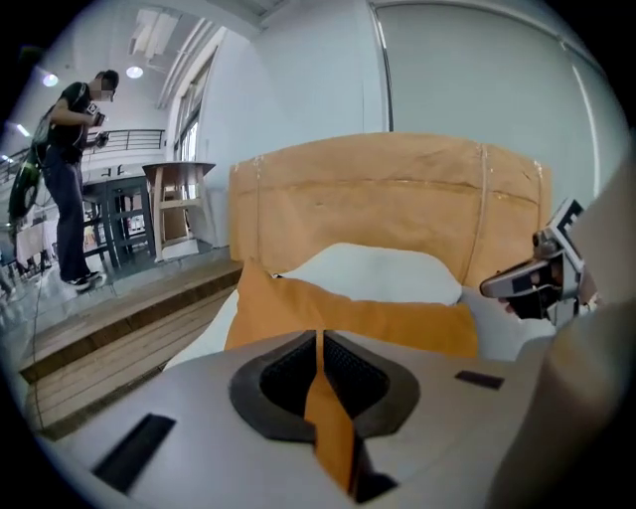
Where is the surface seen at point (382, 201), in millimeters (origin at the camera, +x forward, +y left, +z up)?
(620, -270, 235)

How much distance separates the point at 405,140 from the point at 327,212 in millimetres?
496

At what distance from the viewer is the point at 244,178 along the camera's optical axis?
38.68 inches

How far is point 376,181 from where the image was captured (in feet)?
1.995

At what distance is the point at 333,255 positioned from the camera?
0.401 m

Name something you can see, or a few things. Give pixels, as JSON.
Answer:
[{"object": "orange pillow", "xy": [378, 321]}, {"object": "person", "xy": [71, 168]}]

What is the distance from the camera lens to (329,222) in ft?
2.522

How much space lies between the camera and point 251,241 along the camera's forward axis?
1.074 meters

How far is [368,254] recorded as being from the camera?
386 mm

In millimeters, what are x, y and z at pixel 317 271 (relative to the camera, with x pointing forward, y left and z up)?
(380, 10, -46)

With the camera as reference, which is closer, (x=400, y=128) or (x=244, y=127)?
(x=400, y=128)

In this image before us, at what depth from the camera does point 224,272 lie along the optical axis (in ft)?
3.220

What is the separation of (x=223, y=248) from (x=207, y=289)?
0.521 metres

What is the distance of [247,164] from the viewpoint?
0.947 metres

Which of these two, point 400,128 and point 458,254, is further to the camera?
point 400,128

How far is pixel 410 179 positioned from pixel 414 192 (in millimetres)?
57

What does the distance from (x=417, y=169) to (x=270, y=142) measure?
0.949 meters

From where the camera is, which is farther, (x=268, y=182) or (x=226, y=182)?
(x=226, y=182)
